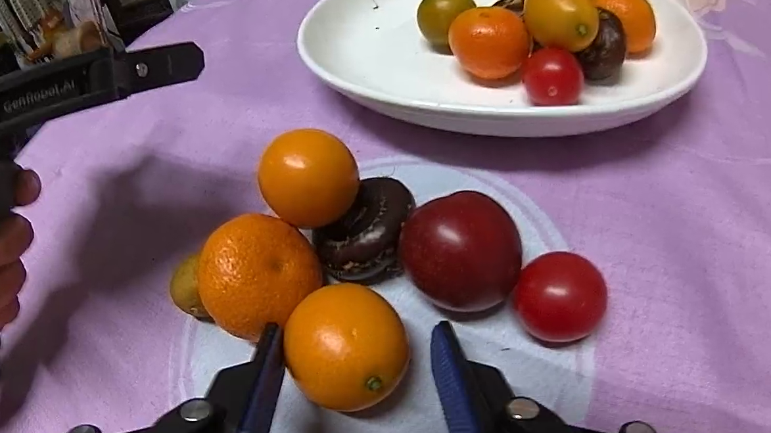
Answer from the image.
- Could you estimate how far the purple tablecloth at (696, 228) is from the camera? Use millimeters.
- That's 124 mm.
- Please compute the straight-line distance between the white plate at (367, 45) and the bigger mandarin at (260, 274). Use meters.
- Approximately 0.195 m.
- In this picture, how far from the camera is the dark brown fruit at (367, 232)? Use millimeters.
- About 139 mm from the camera.
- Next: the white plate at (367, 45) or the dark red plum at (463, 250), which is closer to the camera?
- The nearer one is the dark red plum.
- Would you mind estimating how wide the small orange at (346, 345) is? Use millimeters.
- About 35 mm across.
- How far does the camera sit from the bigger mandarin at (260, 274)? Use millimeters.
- Roughly 125 mm from the viewpoint.
